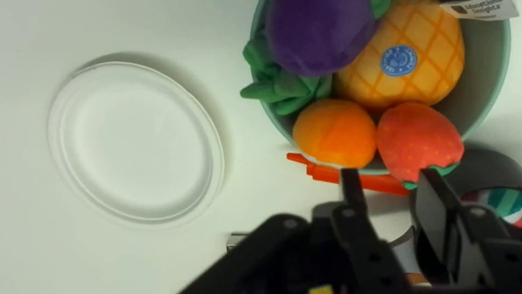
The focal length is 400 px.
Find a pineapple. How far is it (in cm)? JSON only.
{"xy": [422, 47], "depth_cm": 26.1}
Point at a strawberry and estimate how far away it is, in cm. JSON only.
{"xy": [417, 137], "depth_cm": 24.6}
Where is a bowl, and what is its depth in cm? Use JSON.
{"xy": [487, 55], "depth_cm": 26.9}
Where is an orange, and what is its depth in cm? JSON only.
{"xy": [333, 132], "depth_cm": 25.9}
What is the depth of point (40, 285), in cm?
50.2
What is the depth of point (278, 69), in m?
0.268
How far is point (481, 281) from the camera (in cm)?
10.1
